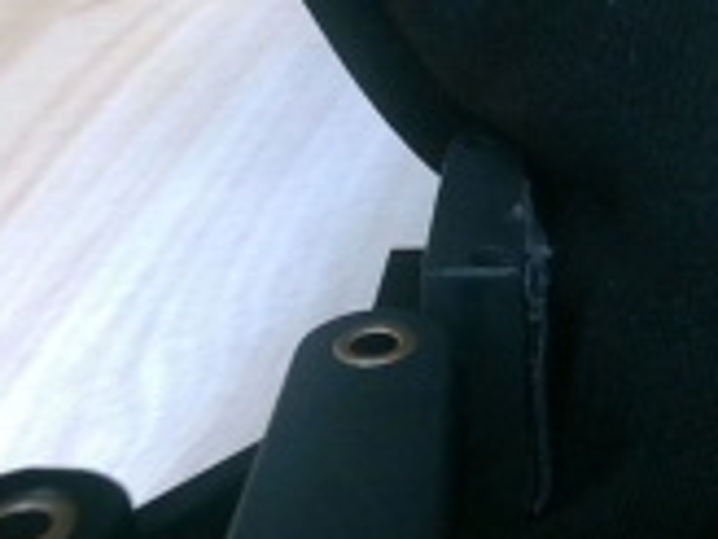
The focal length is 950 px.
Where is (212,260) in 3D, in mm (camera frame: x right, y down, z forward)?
(-31, -2, 222)

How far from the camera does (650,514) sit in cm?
9.4

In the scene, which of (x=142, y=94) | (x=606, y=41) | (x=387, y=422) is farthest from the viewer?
(x=142, y=94)

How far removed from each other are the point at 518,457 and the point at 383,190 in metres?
0.131

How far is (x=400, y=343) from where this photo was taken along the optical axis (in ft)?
0.260

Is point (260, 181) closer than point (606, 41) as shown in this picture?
No

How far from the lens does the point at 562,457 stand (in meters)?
0.097

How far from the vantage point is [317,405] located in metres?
0.073

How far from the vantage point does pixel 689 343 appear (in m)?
0.090

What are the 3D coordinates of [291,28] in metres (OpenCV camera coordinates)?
(-0.016, -0.059, 0.236)

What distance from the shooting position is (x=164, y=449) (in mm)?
212

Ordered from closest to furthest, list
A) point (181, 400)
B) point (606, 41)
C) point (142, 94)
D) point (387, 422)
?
point (387, 422) → point (606, 41) → point (181, 400) → point (142, 94)

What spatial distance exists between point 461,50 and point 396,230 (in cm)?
11.6

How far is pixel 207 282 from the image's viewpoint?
0.221 meters

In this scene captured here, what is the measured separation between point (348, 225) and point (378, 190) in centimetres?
1.1

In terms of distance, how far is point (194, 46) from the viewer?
0.240m

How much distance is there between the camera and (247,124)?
0.230m

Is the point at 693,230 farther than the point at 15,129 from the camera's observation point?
No

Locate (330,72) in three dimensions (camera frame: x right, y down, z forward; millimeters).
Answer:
(-6, -47, 230)

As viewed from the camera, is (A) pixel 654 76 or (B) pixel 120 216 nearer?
(A) pixel 654 76

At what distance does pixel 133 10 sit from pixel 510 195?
0.575ft

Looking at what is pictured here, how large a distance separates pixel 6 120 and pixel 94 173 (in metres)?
0.027
